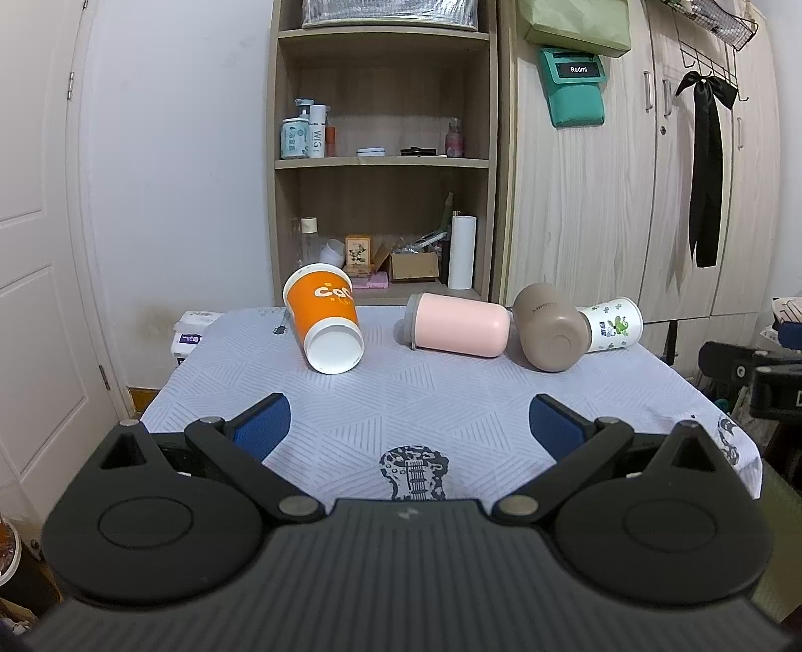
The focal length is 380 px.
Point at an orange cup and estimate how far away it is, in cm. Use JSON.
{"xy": [319, 295], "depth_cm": 39.5}
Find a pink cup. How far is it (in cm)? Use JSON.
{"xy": [455, 324], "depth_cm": 39.9}
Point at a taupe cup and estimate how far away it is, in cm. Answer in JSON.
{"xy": [552, 331], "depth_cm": 35.8}
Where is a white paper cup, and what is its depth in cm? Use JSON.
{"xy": [616, 322], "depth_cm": 40.1}
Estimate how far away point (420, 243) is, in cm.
99.1
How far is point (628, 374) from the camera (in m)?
0.372
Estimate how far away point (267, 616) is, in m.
0.034
